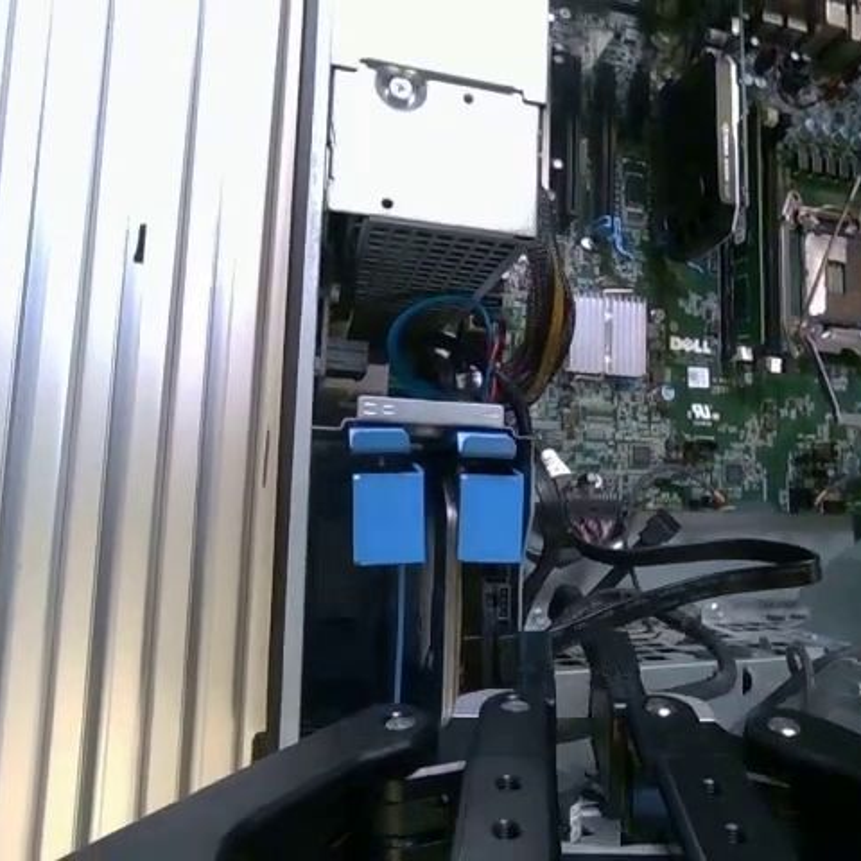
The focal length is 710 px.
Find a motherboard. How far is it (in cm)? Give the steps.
Pixel: (747, 408)
Edges: (740, 508), (765, 64)
Apparent size = sqrt((765 - 740)^2 + (508 - 64)^2) = 445 px
True size ≈ 26.1 cm
Distance from the camera = focal length * true size / apparent size = 710 * 26.1 / 445 = 41.6 cm
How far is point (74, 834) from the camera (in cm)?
30.3
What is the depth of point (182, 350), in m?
0.336
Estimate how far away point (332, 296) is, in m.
0.222
